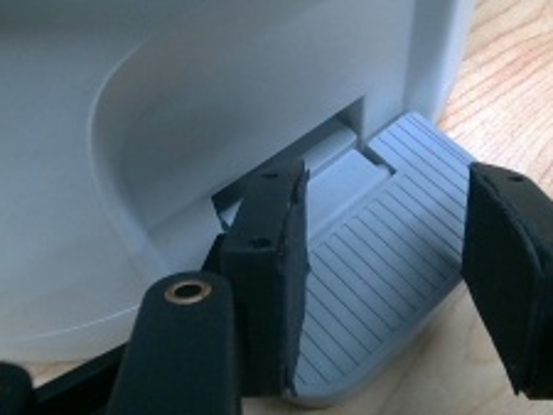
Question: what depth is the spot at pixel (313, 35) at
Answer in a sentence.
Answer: The z-distance from the camera to the spot at pixel (313, 35) is 9.2 centimetres.

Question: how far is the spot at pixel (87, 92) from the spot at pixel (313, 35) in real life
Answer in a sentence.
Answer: A straight line from the spot at pixel (313, 35) to the spot at pixel (87, 92) would be 4.4 centimetres long.

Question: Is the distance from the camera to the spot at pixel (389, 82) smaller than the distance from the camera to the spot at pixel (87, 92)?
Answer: no

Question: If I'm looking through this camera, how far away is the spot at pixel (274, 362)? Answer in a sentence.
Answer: From the lens, the spot at pixel (274, 362) is about 7.5 centimetres away.

